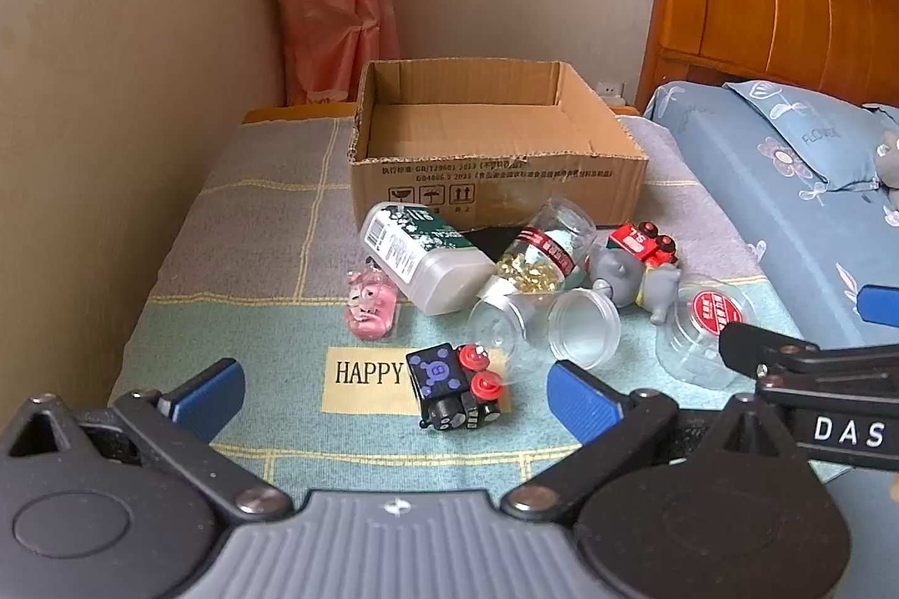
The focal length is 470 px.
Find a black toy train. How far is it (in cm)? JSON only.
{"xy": [456, 390], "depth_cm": 26.0}
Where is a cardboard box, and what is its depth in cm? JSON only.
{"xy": [472, 139], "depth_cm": 49.3}
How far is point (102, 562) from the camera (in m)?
0.040
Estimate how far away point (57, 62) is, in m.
0.289
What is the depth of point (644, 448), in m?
0.073
